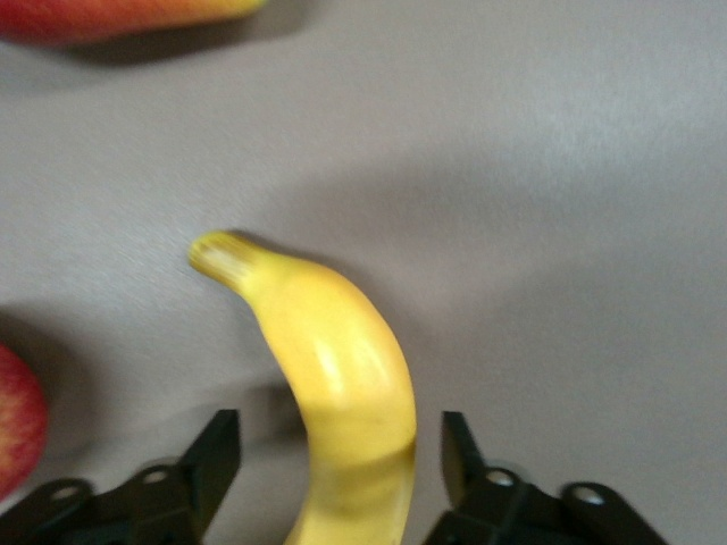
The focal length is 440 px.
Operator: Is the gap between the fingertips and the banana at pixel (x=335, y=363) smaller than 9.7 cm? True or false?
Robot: True
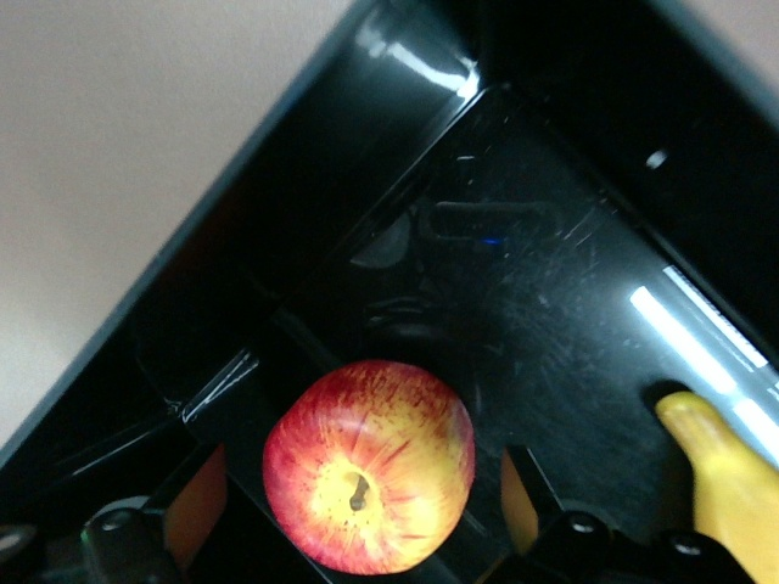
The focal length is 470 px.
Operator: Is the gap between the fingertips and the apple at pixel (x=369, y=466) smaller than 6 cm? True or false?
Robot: True
